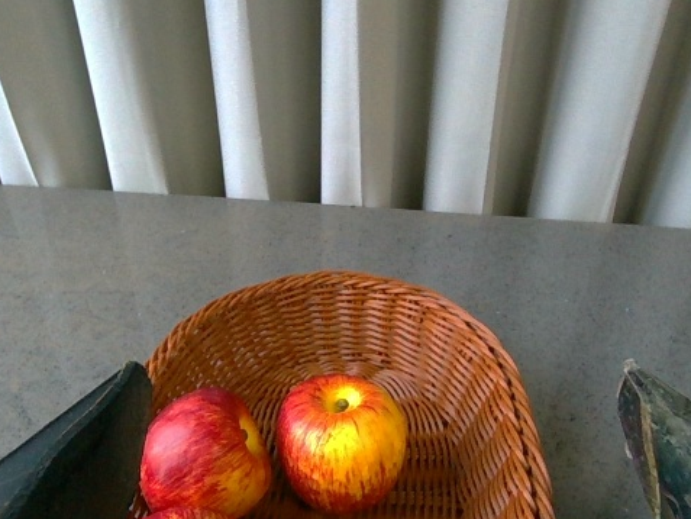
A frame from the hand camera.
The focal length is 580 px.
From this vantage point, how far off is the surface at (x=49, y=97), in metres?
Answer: It's roughly 0.682 m from the lens.
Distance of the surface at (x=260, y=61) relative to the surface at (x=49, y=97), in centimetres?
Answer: They're about 27.5 cm apart.
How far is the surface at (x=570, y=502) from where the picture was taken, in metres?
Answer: 0.355 m or so.
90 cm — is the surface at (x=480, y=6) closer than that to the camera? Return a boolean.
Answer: True
